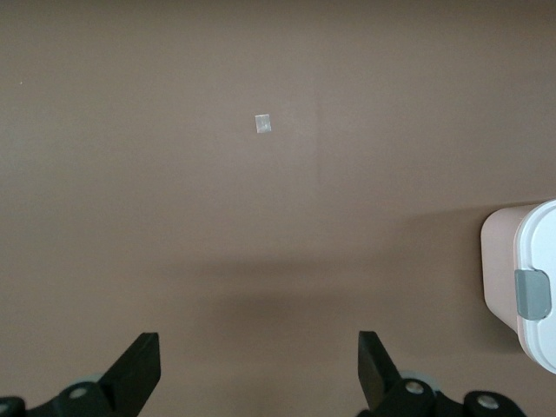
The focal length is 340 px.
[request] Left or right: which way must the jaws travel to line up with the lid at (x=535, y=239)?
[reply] right
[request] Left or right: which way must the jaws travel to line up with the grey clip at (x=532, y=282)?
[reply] right
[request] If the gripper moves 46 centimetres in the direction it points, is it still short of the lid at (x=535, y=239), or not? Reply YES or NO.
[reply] NO
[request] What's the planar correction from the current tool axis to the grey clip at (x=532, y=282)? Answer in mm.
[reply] right 331 and down 51
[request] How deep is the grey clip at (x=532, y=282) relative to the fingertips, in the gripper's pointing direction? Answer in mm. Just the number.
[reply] 259
